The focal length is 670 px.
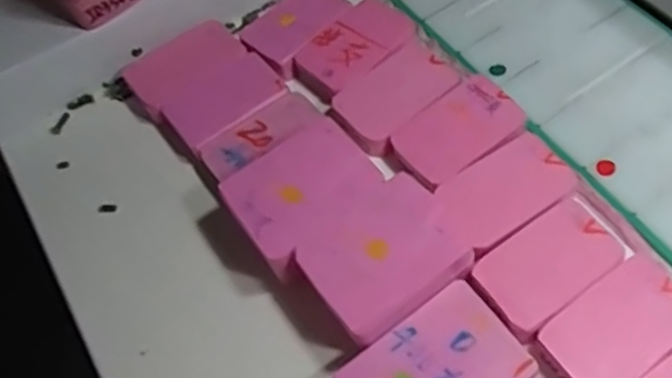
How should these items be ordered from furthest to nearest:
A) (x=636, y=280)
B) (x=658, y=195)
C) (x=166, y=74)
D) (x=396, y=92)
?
(x=166, y=74) → (x=396, y=92) → (x=658, y=195) → (x=636, y=280)

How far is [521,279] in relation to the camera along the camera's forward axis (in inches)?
12.84

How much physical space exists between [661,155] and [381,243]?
6.62 inches

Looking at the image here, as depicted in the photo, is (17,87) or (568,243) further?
(17,87)

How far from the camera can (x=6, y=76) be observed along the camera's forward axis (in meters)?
0.434

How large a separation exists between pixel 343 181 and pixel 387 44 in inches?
4.57

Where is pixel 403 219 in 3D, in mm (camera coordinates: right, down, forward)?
(34, 15, 331)

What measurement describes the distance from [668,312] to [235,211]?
217 mm

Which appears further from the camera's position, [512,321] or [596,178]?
[596,178]

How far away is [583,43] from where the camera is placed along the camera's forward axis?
40.6cm

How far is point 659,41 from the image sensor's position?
39.9cm

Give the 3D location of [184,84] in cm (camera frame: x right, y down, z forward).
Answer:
(-9.2, -6.6, 43.9)

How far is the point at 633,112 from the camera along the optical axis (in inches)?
14.62

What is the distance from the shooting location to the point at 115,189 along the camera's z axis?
1.375 ft

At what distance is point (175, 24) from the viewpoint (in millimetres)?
459

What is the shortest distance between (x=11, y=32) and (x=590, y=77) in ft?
1.183

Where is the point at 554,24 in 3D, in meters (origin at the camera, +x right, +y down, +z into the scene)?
(0.143, -0.107, 0.418)

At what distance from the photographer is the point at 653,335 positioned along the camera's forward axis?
298 millimetres

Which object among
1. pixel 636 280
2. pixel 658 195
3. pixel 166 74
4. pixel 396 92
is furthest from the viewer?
pixel 166 74

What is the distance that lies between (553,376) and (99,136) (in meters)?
0.308

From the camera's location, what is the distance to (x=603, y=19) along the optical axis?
0.414 metres

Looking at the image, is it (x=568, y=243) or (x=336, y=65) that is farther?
(x=336, y=65)

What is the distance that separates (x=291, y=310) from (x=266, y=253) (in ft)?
0.132
